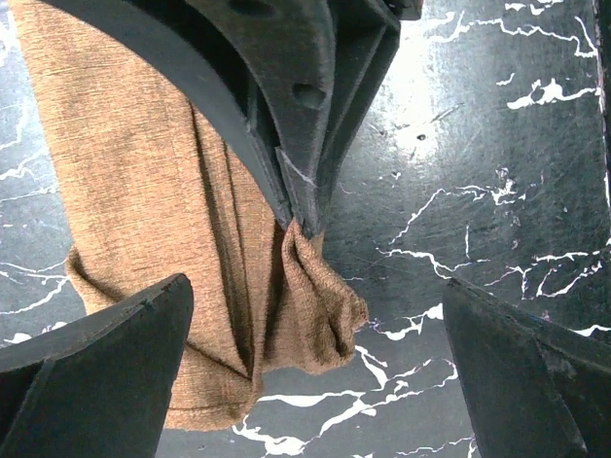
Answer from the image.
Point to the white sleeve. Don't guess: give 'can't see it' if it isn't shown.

can't see it

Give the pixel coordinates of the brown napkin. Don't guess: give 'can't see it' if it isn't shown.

x=142, y=191

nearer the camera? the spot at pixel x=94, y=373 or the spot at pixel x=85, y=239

spot at pixel x=94, y=373

